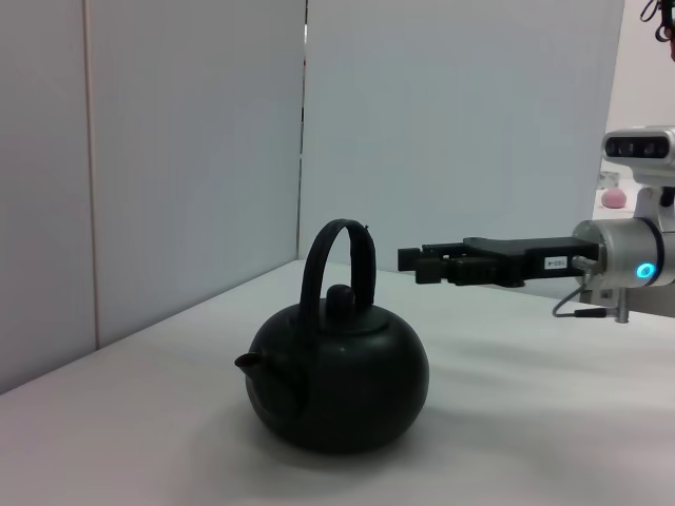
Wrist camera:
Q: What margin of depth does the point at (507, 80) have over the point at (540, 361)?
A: Approximately 178 mm.
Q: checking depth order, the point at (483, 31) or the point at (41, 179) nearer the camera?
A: The point at (41, 179).
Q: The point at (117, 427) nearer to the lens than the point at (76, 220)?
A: Yes.
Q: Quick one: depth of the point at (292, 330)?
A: Approximately 434 mm.
